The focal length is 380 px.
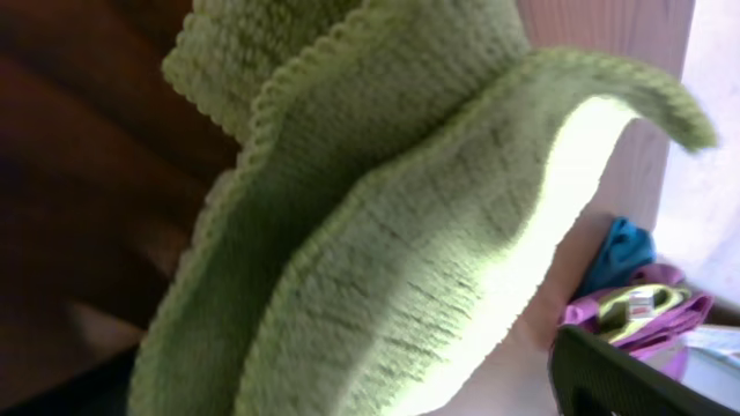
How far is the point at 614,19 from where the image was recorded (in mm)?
214

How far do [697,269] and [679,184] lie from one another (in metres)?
0.52

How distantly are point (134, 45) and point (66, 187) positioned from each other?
27mm

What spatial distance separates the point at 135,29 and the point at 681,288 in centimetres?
55.8

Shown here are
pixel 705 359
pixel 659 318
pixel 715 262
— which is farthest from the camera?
pixel 705 359

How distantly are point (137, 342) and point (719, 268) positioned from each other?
4.144ft

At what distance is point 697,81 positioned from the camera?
0.44 m

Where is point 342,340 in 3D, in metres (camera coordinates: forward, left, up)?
(0.081, 0.006, -0.028)

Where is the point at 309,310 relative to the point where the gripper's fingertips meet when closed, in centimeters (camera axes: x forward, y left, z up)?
(-2.2, 1.1, 1.4)

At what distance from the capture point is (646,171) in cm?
49.4

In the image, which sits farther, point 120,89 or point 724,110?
point 724,110

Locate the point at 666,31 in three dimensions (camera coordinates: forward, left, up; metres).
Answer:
(0.306, -0.242, 0.146)

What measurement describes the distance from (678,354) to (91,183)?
1870mm

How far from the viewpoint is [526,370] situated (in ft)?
1.47

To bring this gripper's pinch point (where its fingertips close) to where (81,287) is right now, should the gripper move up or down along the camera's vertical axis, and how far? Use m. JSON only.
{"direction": "up", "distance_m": 0.018}

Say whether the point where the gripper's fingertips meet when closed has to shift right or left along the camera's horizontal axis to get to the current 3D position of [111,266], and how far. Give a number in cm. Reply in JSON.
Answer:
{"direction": "left", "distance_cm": 5.2}

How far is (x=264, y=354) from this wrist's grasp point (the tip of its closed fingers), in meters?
0.03

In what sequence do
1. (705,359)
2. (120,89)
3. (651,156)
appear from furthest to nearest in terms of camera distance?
(705,359) → (651,156) → (120,89)

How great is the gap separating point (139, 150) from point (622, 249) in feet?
1.71

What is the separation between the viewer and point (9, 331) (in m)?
0.07

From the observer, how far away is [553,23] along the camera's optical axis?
16.3cm

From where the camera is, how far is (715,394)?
7.214 ft

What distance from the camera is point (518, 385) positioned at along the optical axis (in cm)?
44.9

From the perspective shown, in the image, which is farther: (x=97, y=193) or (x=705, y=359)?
(x=705, y=359)

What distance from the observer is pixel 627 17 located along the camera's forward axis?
22.8 cm

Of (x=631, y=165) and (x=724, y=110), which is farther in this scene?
(x=724, y=110)

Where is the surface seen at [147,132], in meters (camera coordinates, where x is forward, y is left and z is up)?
(0.070, 0.042, 0.014)
